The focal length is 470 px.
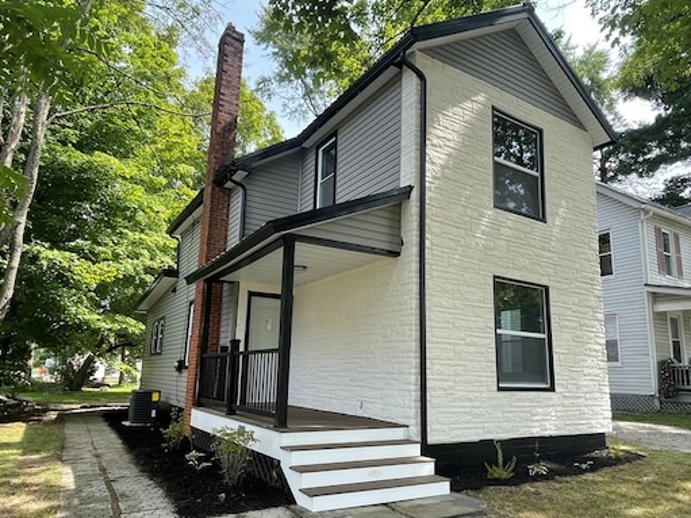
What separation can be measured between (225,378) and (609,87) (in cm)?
2512

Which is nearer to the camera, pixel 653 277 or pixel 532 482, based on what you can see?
pixel 532 482

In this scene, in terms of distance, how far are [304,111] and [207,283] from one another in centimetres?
1703

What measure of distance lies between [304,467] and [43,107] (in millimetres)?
10659

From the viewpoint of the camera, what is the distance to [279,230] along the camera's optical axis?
5995 mm

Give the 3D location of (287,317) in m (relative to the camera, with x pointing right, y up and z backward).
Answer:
(-0.72, -0.72, -5.83)

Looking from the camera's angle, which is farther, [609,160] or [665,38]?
[609,160]

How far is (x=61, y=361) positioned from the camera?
2457 centimetres

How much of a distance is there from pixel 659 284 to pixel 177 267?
15427 mm

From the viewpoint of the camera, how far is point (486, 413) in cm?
675

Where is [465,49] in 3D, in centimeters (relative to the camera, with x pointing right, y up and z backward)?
(200, 346, -794)

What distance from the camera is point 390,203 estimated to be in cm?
671

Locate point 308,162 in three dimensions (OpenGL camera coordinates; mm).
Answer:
(-814, 2148, -10780)

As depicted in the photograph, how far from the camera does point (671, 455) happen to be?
314 inches

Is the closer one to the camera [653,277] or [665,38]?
[665,38]

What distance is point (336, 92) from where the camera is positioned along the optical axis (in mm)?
20678

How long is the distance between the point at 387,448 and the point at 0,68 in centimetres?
529

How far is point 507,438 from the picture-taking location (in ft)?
22.6

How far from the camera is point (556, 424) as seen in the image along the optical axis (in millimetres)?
7530

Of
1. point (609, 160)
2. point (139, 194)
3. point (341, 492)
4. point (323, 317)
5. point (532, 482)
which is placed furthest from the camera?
point (609, 160)

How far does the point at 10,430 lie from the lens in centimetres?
998

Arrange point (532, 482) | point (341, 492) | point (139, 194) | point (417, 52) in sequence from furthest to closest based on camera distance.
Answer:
point (139, 194)
point (417, 52)
point (532, 482)
point (341, 492)

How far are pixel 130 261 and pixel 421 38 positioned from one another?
10619 mm
